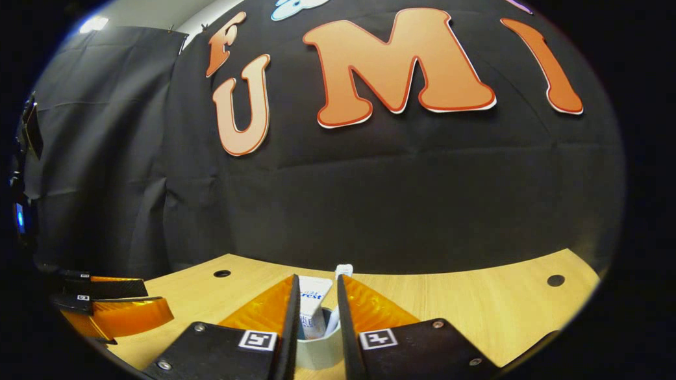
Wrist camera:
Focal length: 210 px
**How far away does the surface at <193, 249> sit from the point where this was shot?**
Approximately 61.3 cm

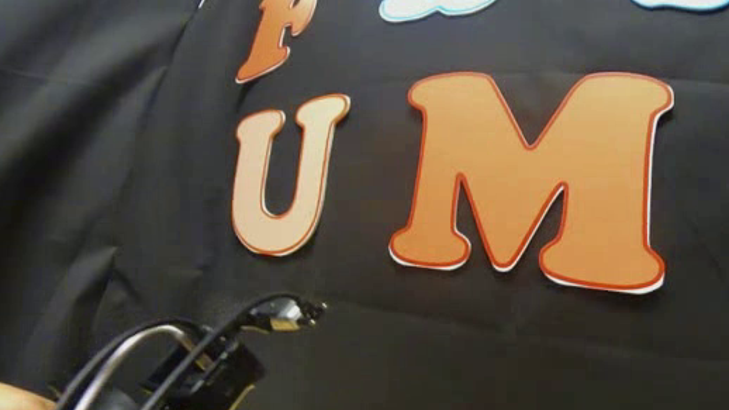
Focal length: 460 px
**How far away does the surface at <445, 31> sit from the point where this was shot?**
Approximately 60.5 cm

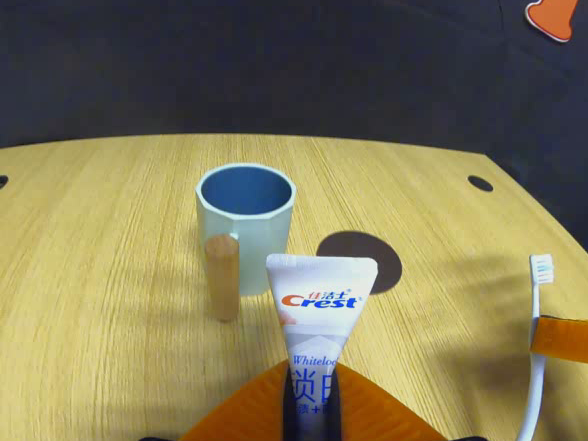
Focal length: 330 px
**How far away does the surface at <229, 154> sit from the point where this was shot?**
Approximately 47.6 cm

